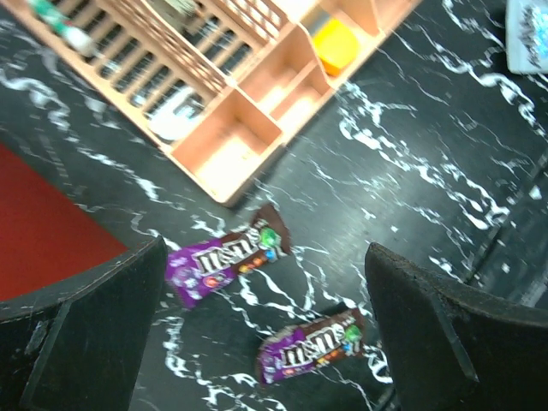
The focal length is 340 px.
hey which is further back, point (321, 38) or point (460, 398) I think point (321, 38).
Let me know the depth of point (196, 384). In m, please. The camera is 0.358 m from point (196, 384).
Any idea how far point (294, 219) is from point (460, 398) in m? Roughly 0.298 m in a straight line.
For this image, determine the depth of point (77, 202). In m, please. Looks like 0.363 m.
